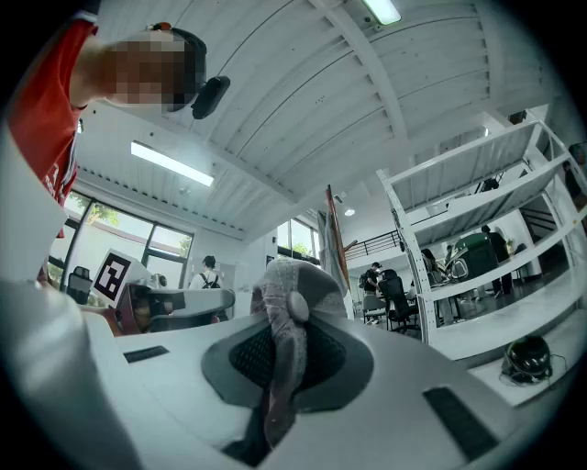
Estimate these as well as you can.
- camera depth of the spot at (329, 168) (m): 1.95
- 3D distance between the spot at (204, 162) and the spot at (302, 172) (m): 1.44
- range the spot at (243, 203) to the spot at (292, 255) (m): 2.56
- spatial distance the spot at (238, 277) to the spot at (329, 168) (m): 2.83
- front-most of the spot at (243, 203), the spot at (302, 172): spot at (302, 172)
- the spot at (292, 255) depth (from camera) (m): 4.58
